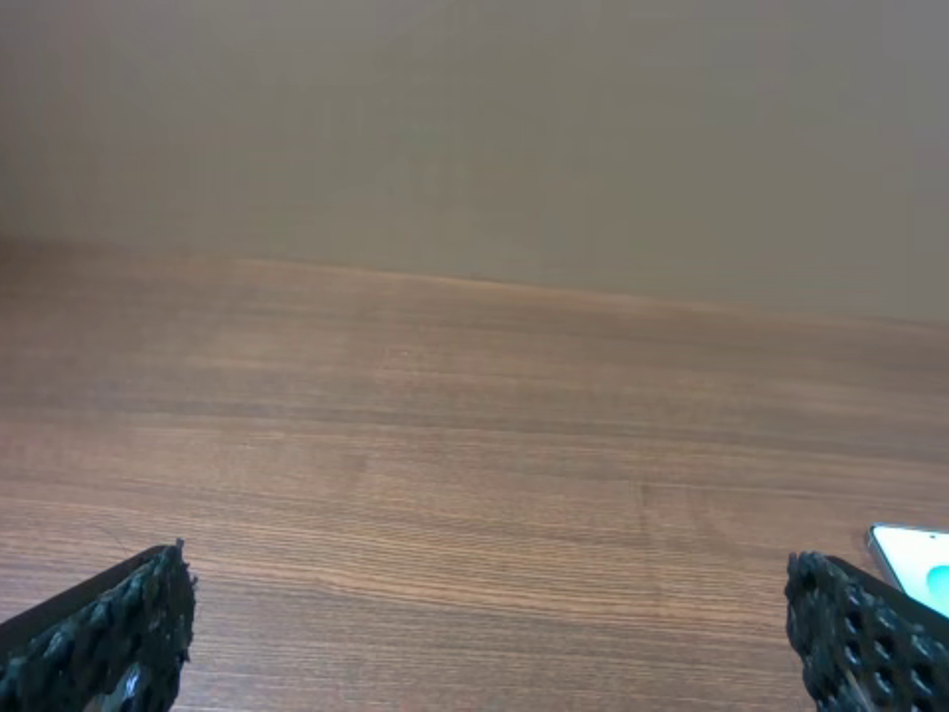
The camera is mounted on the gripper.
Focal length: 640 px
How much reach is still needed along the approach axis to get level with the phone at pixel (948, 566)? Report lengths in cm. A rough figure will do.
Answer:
18 centimetres forward.
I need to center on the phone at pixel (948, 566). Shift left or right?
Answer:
Right, judging by the image.
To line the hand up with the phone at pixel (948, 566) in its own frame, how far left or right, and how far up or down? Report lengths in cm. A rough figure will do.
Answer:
The gripper should go 23 centimetres right and 17 centimetres down.
